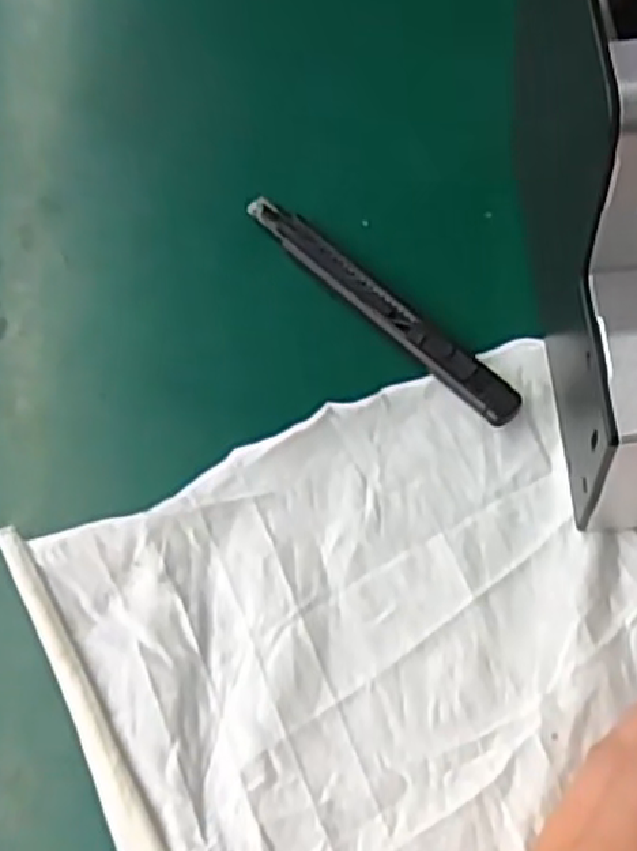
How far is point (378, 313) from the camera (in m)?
0.369
